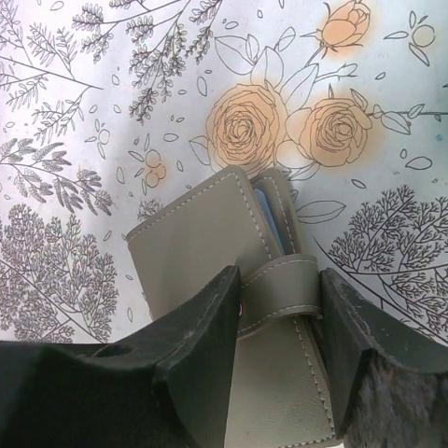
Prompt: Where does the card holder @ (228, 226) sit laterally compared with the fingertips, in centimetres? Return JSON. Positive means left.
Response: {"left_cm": 2}

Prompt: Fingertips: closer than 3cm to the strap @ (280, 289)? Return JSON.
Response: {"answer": true}

